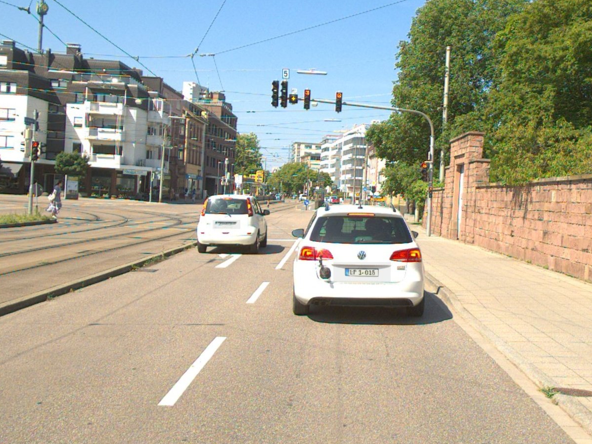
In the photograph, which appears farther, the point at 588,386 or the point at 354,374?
the point at 354,374

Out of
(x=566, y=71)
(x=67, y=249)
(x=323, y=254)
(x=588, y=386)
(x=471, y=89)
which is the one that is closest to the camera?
(x=588, y=386)

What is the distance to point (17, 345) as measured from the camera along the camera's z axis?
28.1 feet

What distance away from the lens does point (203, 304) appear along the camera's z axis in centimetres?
1196

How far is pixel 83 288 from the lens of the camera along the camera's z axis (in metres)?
13.8

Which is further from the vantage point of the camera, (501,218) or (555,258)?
(501,218)

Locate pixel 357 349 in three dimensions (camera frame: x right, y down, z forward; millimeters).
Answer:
(639, 1269, 8314)

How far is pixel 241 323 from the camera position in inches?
403

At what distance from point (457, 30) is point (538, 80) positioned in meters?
10.3

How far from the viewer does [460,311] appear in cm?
1134

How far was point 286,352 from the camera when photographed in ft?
26.7

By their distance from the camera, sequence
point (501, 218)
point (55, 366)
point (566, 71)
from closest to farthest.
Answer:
point (55, 366) < point (501, 218) < point (566, 71)

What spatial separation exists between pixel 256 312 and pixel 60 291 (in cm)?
354

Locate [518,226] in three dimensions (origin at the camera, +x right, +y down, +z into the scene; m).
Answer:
(5.84, 0.11, 20.67)

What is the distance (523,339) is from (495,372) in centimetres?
176

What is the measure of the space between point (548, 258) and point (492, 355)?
10.3 meters

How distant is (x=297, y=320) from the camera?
1032 cm

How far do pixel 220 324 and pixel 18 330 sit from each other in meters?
2.31

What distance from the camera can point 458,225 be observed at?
105 ft

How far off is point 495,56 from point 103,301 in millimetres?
34737

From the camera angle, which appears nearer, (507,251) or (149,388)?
(149,388)

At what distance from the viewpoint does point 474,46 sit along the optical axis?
145 ft

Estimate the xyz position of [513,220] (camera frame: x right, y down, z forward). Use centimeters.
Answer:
(588, -3, 2129)
